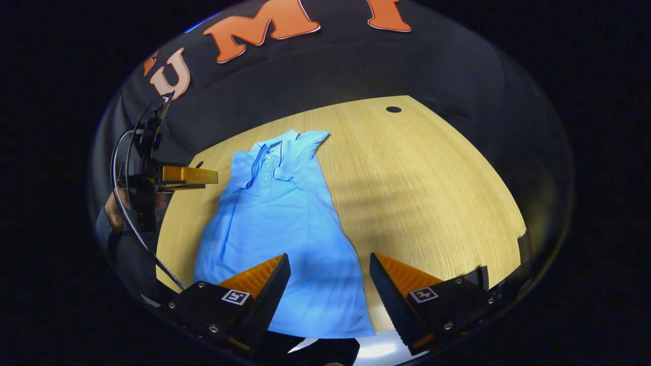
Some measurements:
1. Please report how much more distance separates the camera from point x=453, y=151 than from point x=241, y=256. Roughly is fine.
Depth difference is 4 cm.
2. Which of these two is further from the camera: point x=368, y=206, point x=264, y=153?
The farther one is point x=264, y=153.
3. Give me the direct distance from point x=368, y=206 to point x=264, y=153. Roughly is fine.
My estimate is 32 cm.
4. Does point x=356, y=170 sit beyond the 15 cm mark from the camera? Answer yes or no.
yes
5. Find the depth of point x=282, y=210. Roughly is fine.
Roughly 30 cm.
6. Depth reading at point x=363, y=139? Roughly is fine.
Depth: 39 cm.
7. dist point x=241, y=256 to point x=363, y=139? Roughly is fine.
Approximately 41 cm.
